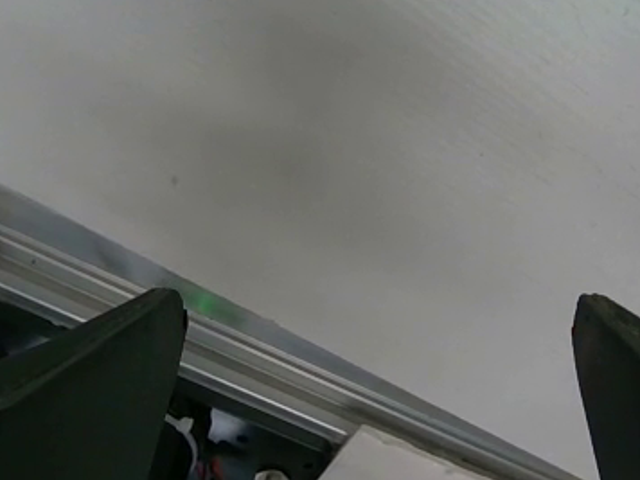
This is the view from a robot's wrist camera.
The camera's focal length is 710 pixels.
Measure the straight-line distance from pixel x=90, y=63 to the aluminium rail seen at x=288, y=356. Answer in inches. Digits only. 6.7
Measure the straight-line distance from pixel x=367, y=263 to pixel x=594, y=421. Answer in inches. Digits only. 8.1
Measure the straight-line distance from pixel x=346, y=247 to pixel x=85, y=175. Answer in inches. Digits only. 4.8
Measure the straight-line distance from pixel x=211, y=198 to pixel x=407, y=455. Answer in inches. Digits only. 7.2
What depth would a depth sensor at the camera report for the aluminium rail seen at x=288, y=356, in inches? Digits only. 14.7
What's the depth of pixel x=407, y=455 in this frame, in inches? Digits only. 15.4
